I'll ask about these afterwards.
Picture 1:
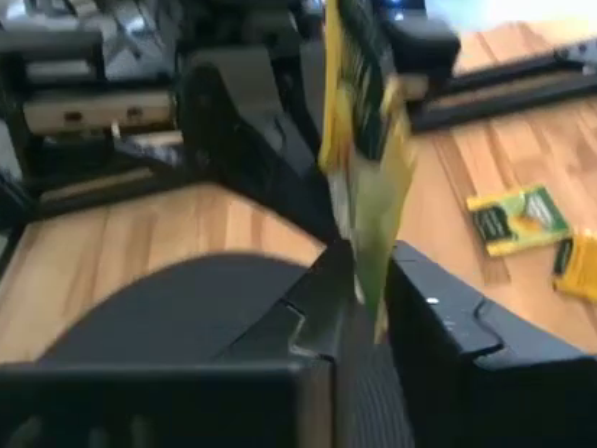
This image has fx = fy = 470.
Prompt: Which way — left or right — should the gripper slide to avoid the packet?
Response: left

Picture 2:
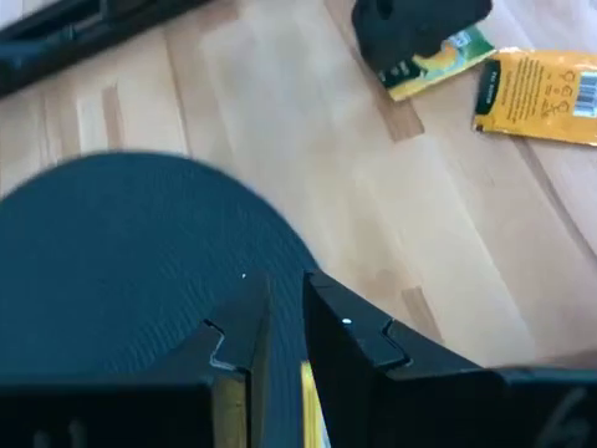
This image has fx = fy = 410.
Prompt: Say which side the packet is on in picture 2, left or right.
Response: right

